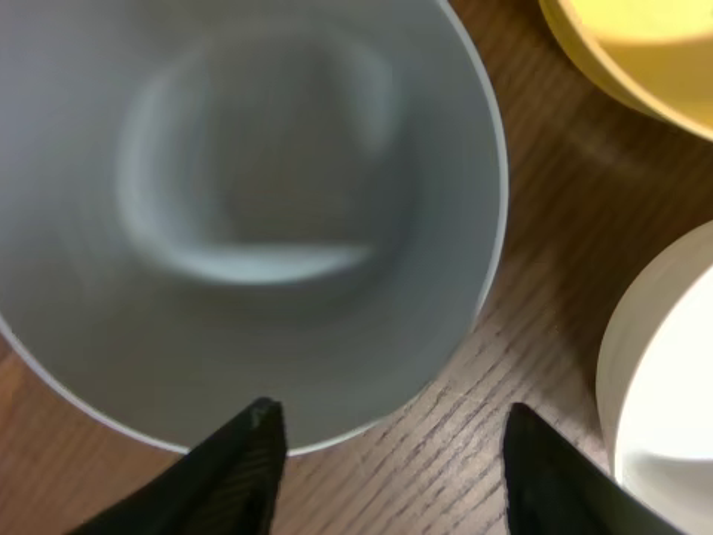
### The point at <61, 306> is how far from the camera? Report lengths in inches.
5.1 in

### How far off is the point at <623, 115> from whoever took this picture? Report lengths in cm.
13.0 cm

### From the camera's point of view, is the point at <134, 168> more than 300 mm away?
No

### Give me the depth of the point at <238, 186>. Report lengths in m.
0.150 m

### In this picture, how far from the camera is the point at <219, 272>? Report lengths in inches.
6.2 in

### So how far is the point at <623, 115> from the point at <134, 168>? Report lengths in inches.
5.7 in

